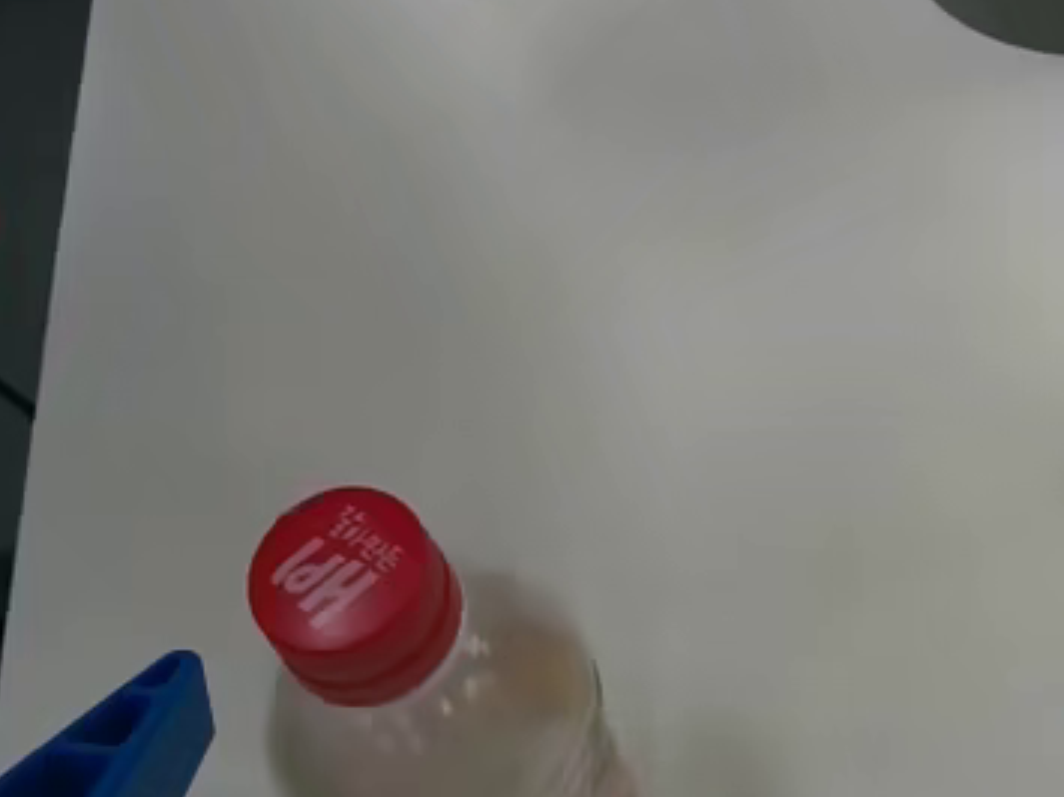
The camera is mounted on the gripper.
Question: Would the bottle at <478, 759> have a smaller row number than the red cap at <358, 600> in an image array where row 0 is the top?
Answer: no

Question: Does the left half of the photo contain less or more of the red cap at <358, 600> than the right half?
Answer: more

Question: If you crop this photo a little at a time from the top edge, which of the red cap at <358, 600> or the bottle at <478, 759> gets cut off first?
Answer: the red cap

